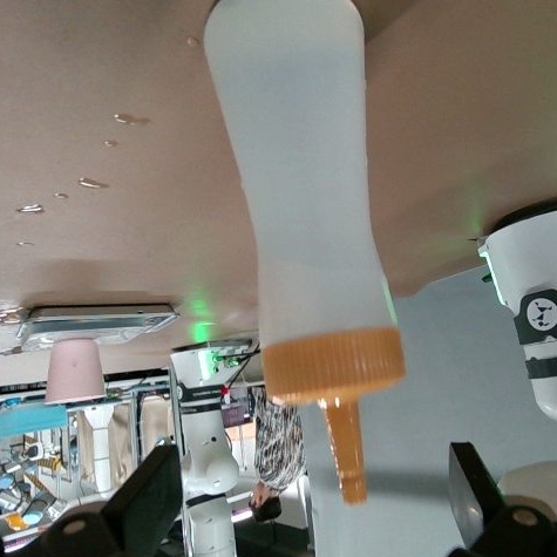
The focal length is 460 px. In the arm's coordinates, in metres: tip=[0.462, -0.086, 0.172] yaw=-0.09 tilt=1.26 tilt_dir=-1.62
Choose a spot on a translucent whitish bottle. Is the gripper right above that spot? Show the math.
Translucent whitish bottle: at (285, 58)
Spot straight below the gripper: (265, 29)
Error right in the image ≈ 0.008 m
Error up in the image ≈ 0.026 m (as if seen from straight overhead; perspective puts the point's pixel below the landing spot)
Image right, in the arm's axes = (cos(yaw), sin(yaw)) = (cos(-0.09), sin(-0.09)) = (0.996, -0.090)
Image up, in the arm's axes = (-sin(yaw), cos(yaw)) = (0.090, 0.996)
Move = error right × image right + error up × image up = 0.008 × (0.996, -0.090) + 0.026 × (0.090, 0.996) = (0.010, 0.025) m
Target = tip + move = (0.462, -0.086) + (0.010, 0.025) = (0.472, -0.061) m
Distance to move = √(0.010² + 0.025²) = 0.027 m
Lined up (within 0.02 m)? 0.027 ≥ 0.02, so no
